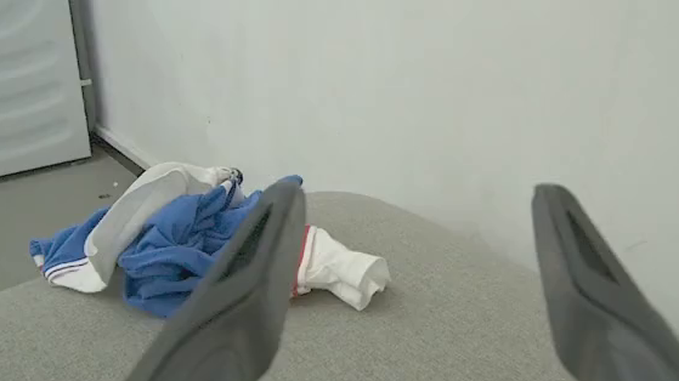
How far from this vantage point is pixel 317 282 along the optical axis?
44.7 cm

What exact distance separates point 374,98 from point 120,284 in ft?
1.389

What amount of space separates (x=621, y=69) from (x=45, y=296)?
0.516m

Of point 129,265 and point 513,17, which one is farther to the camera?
point 513,17

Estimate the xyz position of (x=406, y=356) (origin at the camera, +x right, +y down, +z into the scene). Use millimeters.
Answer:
(43, 106, 398)

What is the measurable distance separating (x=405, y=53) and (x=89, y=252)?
0.445m

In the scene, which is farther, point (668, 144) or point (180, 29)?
point (180, 29)

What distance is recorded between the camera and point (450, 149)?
0.724m

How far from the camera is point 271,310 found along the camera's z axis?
0.094 meters

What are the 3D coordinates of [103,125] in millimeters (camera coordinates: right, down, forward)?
(-654, -186, 1760)

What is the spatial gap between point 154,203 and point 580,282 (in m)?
0.433

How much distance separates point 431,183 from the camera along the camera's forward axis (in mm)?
769

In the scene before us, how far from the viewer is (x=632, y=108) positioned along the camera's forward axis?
517 millimetres

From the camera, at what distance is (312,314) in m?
0.440

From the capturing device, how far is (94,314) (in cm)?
46.4

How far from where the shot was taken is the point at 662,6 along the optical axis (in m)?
0.467

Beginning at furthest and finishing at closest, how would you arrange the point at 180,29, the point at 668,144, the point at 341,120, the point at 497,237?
the point at 180,29 > the point at 341,120 > the point at 497,237 > the point at 668,144

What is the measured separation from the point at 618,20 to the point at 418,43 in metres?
0.262

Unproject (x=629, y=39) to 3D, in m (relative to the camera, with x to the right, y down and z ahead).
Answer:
(0.257, -0.134, 0.499)

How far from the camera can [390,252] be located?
0.530 meters

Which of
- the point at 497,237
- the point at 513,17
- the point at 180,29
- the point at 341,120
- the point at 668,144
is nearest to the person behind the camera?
the point at 668,144

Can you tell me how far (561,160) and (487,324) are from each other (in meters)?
0.241

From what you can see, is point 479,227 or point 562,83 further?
point 479,227
